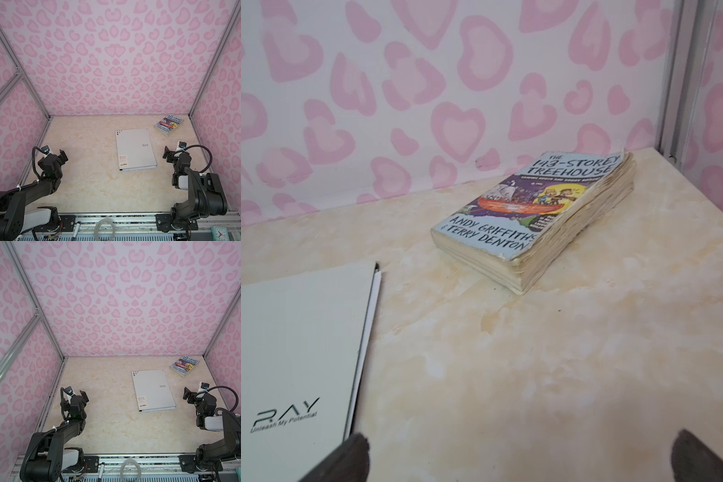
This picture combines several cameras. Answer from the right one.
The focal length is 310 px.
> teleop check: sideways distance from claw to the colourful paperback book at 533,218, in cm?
The lateral offset of the colourful paperback book at 533,218 from the gripper fingertips is 1.9 centimetres right.
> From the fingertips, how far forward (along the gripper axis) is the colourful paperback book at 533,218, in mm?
The gripper's remaining advance to be level with the colourful paperback book at 533,218 is 220 millimetres.
